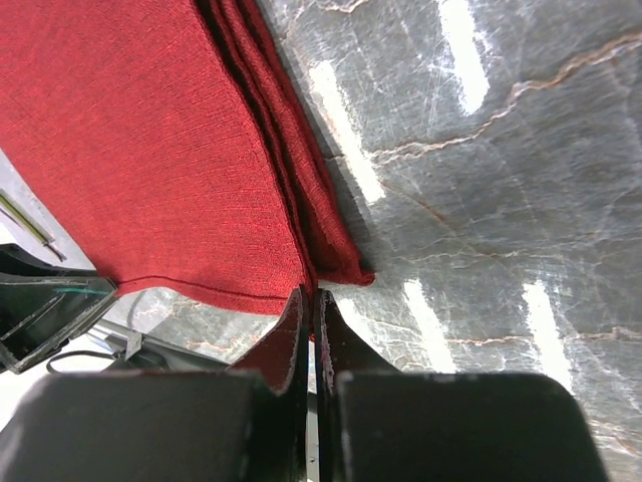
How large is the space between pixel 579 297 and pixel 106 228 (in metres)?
0.267

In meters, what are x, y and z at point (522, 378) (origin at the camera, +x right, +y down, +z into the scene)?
(0.018, 0.012, 0.034)

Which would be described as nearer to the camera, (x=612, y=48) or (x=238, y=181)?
(x=612, y=48)

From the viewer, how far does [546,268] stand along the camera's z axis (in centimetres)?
10.2

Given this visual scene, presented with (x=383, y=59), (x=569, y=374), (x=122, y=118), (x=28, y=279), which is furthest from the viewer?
(x=28, y=279)

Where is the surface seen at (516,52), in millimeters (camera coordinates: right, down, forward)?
(40, -38, 79)

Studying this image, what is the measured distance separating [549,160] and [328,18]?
2.49 inches

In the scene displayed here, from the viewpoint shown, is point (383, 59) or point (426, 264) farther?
point (426, 264)

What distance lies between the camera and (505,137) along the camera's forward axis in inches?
3.53

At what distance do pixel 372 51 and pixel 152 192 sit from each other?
0.144 meters

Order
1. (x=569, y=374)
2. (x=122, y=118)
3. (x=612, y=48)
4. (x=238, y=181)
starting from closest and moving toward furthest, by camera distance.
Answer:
(x=612, y=48) < (x=569, y=374) < (x=238, y=181) < (x=122, y=118)

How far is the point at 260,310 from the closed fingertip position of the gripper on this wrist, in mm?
61

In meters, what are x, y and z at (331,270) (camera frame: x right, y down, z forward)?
(0.005, 0.011, 0.149)

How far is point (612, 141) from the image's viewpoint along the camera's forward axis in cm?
7.8

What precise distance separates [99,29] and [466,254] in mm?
160

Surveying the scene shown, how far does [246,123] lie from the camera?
0.427 ft

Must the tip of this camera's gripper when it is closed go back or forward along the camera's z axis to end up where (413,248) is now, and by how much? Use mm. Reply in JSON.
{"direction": "back", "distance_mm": 23}

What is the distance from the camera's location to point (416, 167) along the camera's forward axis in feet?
0.354

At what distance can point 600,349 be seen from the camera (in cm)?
10.6

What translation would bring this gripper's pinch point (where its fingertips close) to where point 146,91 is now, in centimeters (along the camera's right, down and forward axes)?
(-6.7, -8.0, 0.6)

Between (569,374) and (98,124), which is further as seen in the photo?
(98,124)

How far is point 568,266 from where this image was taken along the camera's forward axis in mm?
98

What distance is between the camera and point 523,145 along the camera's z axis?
0.088 m

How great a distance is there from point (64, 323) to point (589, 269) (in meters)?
0.327

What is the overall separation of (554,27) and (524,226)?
45mm

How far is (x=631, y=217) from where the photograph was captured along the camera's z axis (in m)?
0.083

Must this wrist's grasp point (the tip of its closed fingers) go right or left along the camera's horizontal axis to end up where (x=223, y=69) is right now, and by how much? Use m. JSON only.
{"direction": "left", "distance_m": 0.028}
